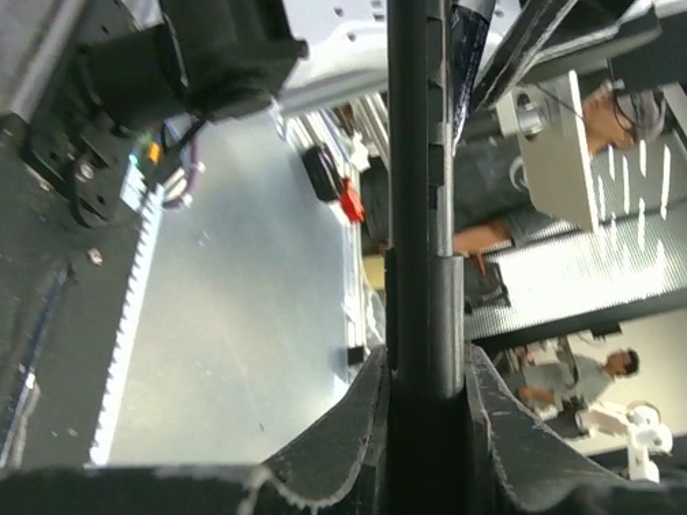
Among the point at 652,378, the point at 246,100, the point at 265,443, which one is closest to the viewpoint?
the point at 246,100

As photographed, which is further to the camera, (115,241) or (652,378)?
(652,378)

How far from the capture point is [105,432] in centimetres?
36.8

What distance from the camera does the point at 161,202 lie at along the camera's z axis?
495 mm

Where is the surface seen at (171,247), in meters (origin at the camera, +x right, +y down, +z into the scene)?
(-0.133, -0.007, 0.489)

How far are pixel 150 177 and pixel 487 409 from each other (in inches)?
17.15

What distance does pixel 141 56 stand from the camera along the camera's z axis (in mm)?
420

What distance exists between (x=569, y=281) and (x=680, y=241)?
0.91 m

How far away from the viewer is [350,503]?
2.39 inches

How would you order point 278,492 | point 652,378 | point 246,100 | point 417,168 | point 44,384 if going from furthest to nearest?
1. point 652,378
2. point 246,100
3. point 44,384
4. point 417,168
5. point 278,492

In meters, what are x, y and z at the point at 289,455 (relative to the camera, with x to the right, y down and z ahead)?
(-0.007, 0.027, 0.081)

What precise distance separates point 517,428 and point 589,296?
4769 mm

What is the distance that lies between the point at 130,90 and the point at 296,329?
32.8 centimetres

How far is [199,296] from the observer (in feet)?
1.67

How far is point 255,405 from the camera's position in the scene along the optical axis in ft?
1.78

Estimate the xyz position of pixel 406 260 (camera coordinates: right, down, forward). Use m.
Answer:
(0.011, 0.001, 0.099)

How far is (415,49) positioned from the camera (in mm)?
98

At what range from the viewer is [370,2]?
0.43m

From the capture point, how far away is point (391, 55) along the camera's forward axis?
10.1 cm

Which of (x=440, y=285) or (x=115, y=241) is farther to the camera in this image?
(x=115, y=241)

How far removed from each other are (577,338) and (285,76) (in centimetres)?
454.4

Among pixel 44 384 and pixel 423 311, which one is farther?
pixel 44 384

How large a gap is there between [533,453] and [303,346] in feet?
2.00
